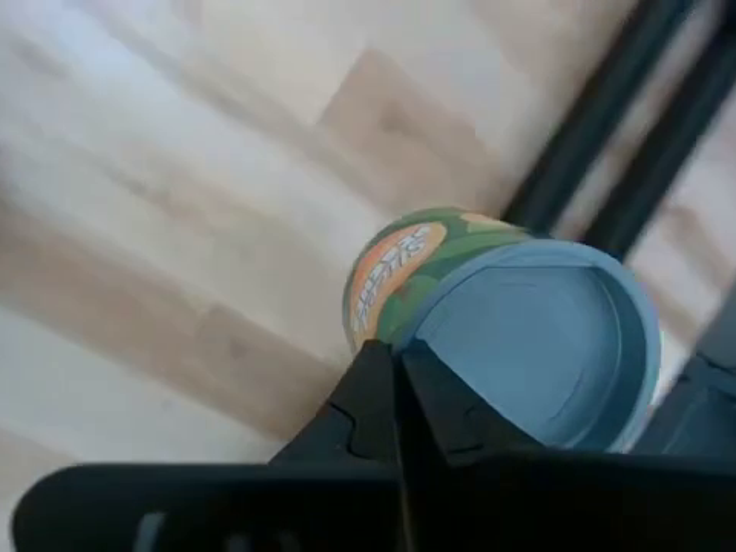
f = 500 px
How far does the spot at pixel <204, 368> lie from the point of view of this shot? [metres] 0.216 metres.
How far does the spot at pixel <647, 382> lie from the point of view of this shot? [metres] 0.133 metres.
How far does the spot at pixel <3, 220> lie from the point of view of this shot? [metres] 0.174 metres.
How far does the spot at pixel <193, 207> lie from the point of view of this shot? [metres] 0.208 metres.
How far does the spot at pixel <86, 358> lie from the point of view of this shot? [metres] 0.194 metres.
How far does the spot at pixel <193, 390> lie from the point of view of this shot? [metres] 0.215 metres.
